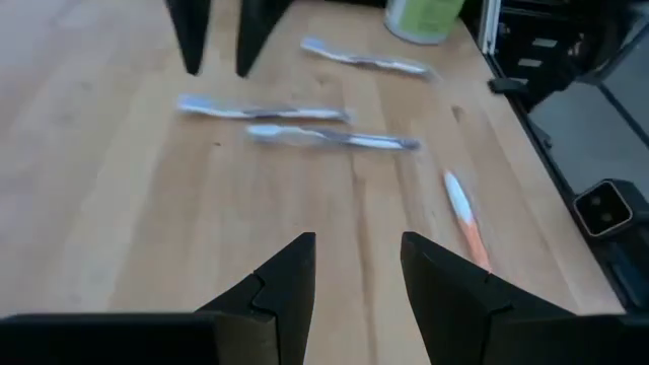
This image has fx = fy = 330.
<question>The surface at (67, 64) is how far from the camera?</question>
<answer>Approximately 370 mm.</answer>
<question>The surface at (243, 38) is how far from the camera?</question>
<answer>Approximately 217 mm.</answer>
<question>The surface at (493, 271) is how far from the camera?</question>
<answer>Approximately 286 mm.</answer>
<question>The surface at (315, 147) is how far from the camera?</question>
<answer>Approximately 346 mm.</answer>
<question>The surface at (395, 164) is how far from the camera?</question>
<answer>Approximately 346 mm.</answer>
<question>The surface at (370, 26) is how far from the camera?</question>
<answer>Approximately 512 mm.</answer>
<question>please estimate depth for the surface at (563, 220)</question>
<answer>Approximately 332 mm.</answer>
